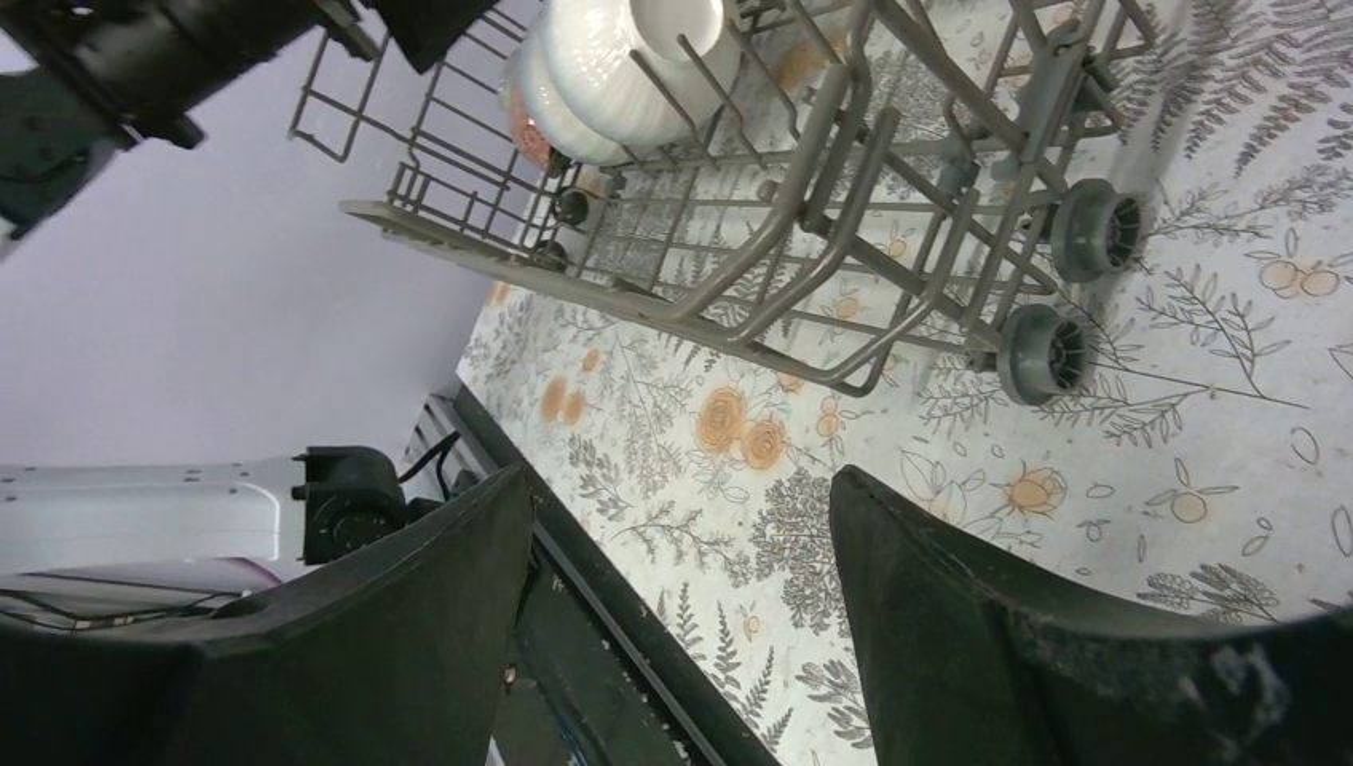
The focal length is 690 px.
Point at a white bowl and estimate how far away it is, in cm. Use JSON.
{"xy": [594, 31], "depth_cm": 35.8}
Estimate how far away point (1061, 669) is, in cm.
5.7
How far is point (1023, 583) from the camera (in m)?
0.081
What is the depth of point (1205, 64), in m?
0.247
